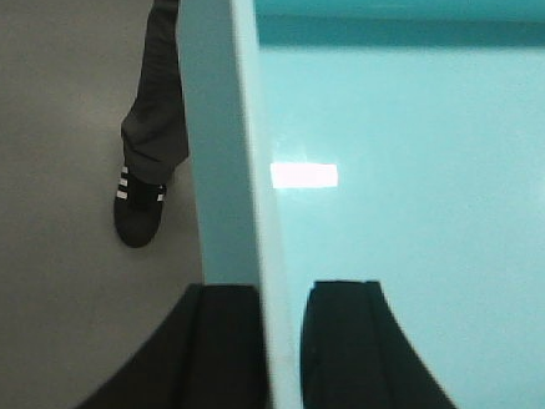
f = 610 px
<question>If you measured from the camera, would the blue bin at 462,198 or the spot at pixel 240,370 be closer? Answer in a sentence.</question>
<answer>The nearer to the camera, of the blue bin at 462,198 and the spot at pixel 240,370, is the spot at pixel 240,370.</answer>
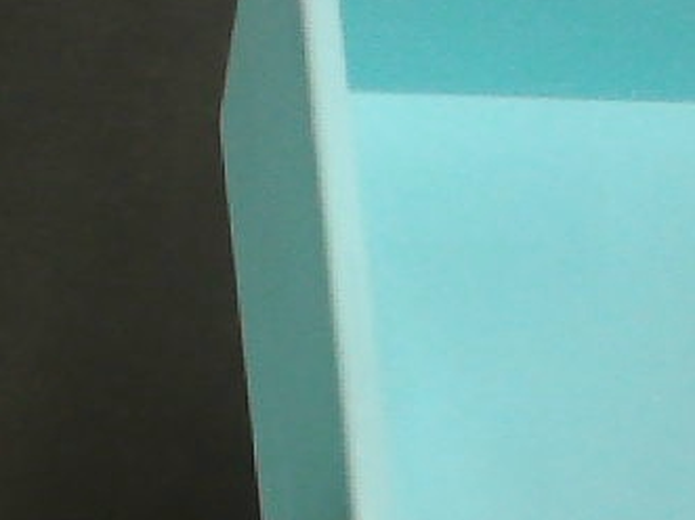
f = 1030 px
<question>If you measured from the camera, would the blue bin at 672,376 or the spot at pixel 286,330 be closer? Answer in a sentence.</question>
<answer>The nearer to the camera, of the blue bin at 672,376 and the spot at pixel 286,330, is the spot at pixel 286,330.</answer>
